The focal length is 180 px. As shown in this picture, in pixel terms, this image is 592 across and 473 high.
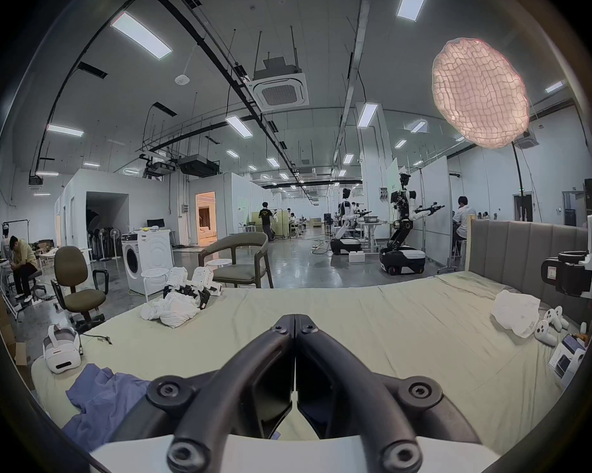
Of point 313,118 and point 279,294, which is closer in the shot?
point 279,294

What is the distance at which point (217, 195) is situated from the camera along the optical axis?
6.892m

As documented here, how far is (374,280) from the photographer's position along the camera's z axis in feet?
7.665

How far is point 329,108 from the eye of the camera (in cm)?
540.6

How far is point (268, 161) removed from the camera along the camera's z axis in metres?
7.433

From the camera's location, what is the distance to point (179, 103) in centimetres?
397.3

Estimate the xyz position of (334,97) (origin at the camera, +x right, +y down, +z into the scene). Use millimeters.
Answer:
(1268, -4572, 4724)

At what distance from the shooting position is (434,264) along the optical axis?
255.3 centimetres

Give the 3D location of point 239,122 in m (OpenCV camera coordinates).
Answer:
(-1.407, -2.836, 3.788)

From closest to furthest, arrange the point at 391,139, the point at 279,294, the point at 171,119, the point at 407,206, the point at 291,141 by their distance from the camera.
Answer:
the point at 279,294
the point at 407,206
the point at 171,119
the point at 391,139
the point at 291,141

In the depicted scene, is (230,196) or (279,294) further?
(230,196)

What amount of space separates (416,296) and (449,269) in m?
2.276

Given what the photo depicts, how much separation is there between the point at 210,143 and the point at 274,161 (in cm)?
291.4

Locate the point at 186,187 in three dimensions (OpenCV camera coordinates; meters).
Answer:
(-4.788, -2.160, 6.834)

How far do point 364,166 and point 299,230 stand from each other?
11.644ft

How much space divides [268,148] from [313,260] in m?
5.543

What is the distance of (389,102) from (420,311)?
6.957 metres

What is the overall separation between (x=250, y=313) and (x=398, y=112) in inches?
308.53

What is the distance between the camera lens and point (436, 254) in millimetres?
2556

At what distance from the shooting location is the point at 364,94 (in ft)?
14.383

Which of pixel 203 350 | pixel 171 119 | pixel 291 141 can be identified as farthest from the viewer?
pixel 291 141

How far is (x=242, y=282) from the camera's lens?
1.328 meters
